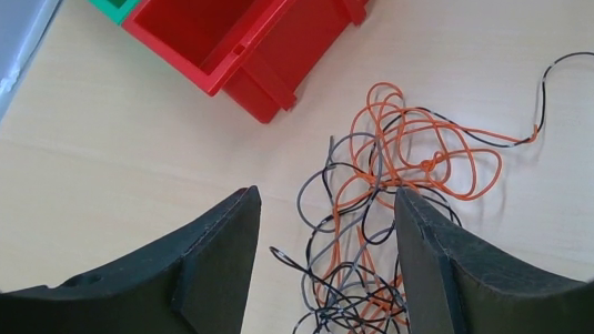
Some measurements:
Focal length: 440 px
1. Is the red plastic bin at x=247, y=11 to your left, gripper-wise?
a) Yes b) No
a
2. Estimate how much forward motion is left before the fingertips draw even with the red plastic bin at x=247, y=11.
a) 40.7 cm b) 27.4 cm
b
